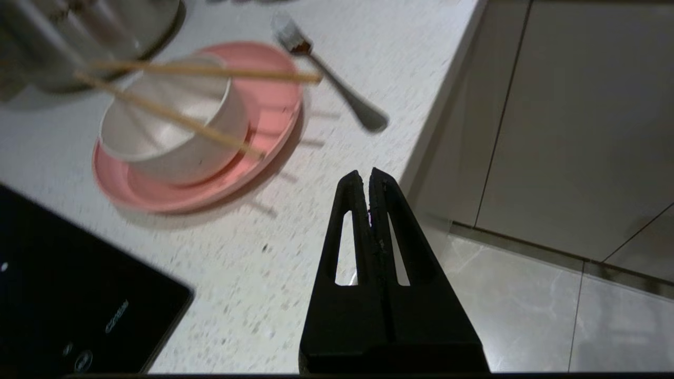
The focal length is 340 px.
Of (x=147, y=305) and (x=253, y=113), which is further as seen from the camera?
(x=253, y=113)

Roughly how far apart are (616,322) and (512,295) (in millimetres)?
248

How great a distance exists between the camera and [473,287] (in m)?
1.014

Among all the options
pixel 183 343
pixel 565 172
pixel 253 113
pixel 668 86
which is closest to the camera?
pixel 183 343

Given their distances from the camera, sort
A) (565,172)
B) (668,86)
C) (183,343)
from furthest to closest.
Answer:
(565,172), (668,86), (183,343)

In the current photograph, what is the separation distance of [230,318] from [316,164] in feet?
0.410

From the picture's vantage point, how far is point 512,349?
0.905 meters

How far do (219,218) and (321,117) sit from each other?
0.118 meters

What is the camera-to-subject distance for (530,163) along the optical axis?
2.267 ft

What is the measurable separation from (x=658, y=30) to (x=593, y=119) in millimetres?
161

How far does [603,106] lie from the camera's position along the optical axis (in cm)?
51.8

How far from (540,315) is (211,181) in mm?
995

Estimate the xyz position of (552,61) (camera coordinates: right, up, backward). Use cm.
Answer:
(31.6, 19.4, -49.2)

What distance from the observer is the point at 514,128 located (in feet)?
2.073

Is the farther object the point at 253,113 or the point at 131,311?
the point at 253,113

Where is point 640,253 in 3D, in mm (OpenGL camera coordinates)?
(714, -138, -787)

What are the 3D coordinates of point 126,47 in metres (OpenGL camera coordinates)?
(-0.250, 0.177, -0.406)

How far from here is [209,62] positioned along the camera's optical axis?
282 mm

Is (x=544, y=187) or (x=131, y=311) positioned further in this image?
(x=544, y=187)

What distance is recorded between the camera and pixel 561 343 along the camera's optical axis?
0.885 m

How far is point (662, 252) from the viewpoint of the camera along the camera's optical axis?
2.474ft

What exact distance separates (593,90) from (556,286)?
2.170ft

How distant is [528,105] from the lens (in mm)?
574
